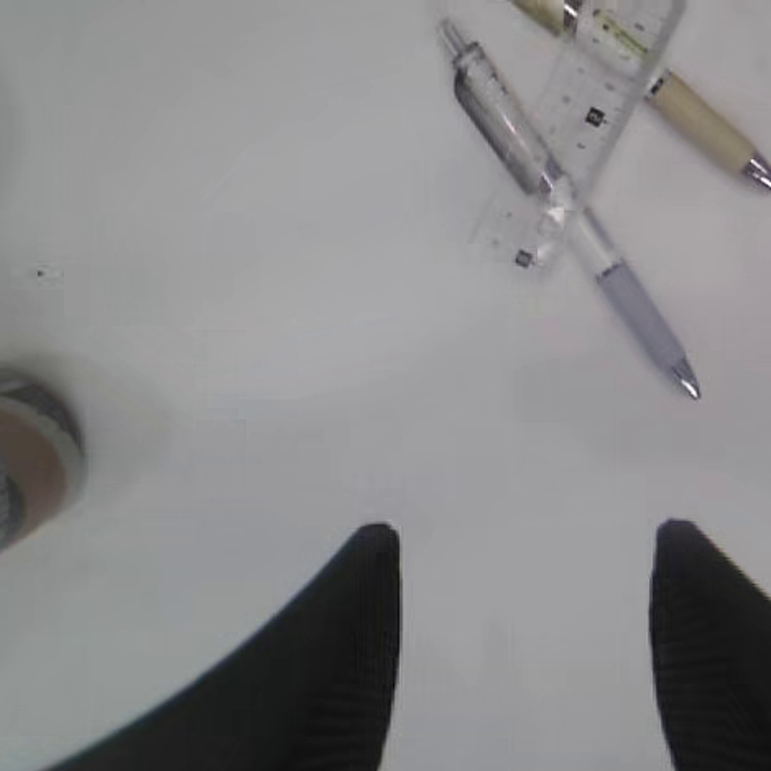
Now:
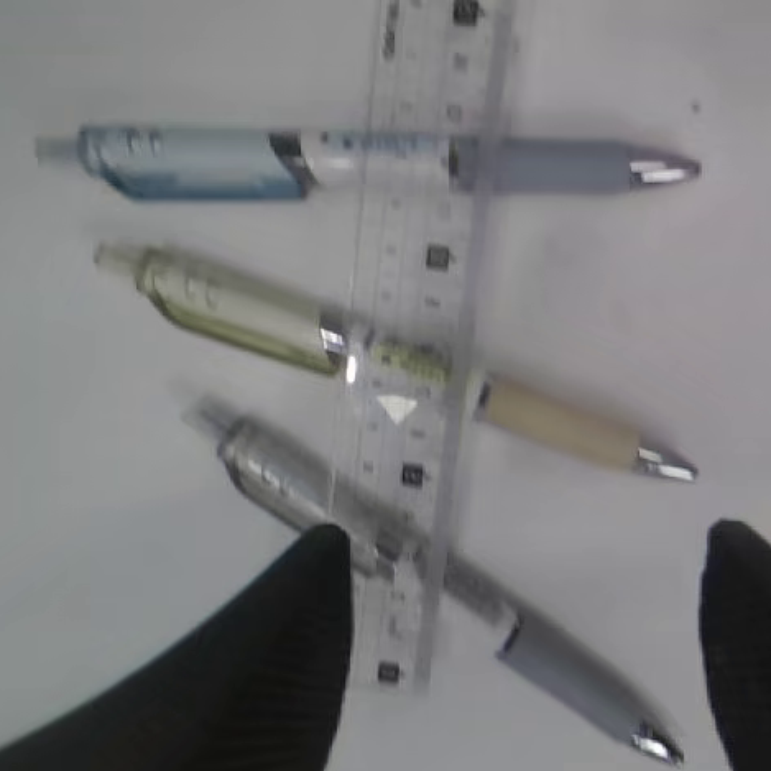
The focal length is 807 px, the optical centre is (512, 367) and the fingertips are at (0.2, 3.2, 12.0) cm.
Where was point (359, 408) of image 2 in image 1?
[575, 55]
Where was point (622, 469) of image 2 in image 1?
[734, 172]
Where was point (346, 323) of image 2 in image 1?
out of view
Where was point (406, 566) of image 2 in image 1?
[564, 186]
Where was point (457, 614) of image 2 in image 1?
[585, 234]
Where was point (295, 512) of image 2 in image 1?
[495, 120]
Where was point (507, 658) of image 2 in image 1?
[602, 282]
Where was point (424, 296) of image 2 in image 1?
out of view
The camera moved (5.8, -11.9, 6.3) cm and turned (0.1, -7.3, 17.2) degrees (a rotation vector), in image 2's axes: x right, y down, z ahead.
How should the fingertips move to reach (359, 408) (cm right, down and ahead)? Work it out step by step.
Match in image 1: (575, 55)
Lens distortion: small
Without the rotation = (575, 55) rotated by (-0.1, 7.3, -17.2) degrees = (582, 33)
Parallax in y = 33 - 408 = -375 px
Pixels from centre = 33 - 367 = -334 px
Depth = (focal length × move down - pixels from centre × move ahead) / parallax = (807 × (-11.9) - (-334) × 6.3) / (-375) = (-9603.3 - (-2104.2)) / (-375) = -7499.1 / (-375) = 20.0 cm
Right of the camera = (x - centre x) × depth / focal length = (359 - 512) × 20.0 / 807 = -3.8 cm
Down from the camera = (y - centre y) × depth / focal length = (408 - 367) × 20.0 / 807 = 1.0 cm
From the fingertips = (right, down, depth) - fingertips = (-3.8, 1.0, 20.0) - (0.2, 3.2, 12.0) = (-4.0, -2.2, 8.0) cm
Would closing now pinch that exact spot? no
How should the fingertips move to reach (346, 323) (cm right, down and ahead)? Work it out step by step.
Match in image 1: out of view, so can't triangulate
Depth by eye ≈ 19.5 cm
Right of the camera = (x - centre x) × depth / focal length = (346 - 512) × 19.5 / 807 = -4.0 cm
Down from the camera = (y - centre y) × depth / focal length = (323 - 367) × 19.5 / 807 = -1.1 cm
From the fingertips = (right, down, depth) - fingertips = (-4.0, -1.1, 19.5) - (0.2, 3.2, 12.0) = (-4.2, -4.3, 7.5) cm
Would closing now pinch that exact spot? no
